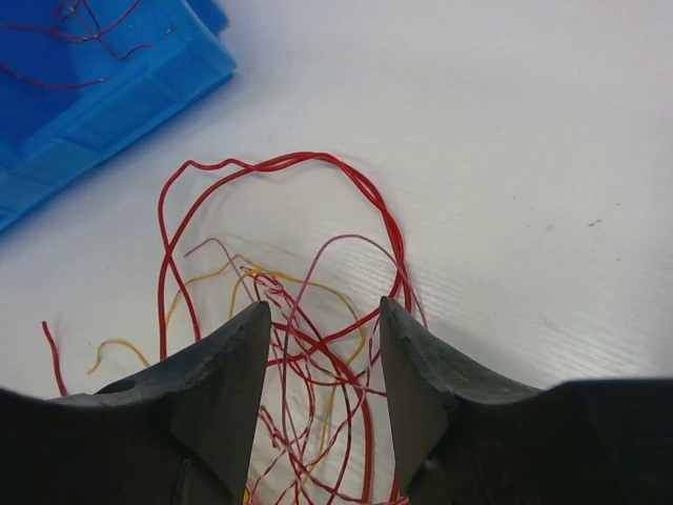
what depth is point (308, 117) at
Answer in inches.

~10 inches

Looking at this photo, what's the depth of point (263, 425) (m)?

~0.22 metres

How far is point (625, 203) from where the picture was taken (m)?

~0.18 metres

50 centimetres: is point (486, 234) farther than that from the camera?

nope

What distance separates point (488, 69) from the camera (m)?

~0.21 metres

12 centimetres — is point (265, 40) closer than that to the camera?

nope

